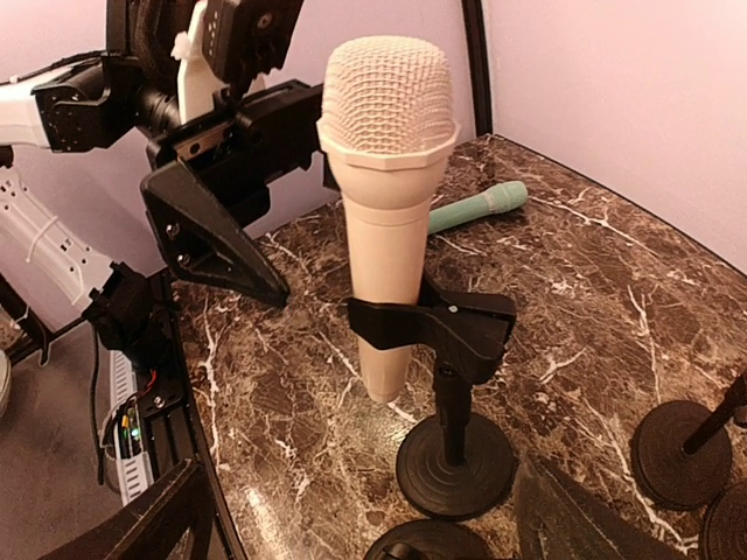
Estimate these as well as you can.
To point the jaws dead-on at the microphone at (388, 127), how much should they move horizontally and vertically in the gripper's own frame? Right by 0.7 centimeters, then up by 7.9 centimeters
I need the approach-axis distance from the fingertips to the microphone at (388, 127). 6.6 centimeters
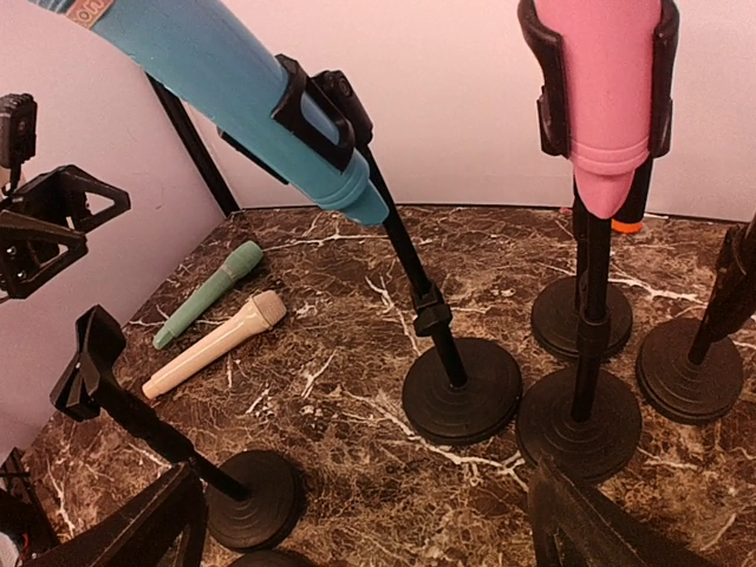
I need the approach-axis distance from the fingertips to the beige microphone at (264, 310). 38.7 centimeters
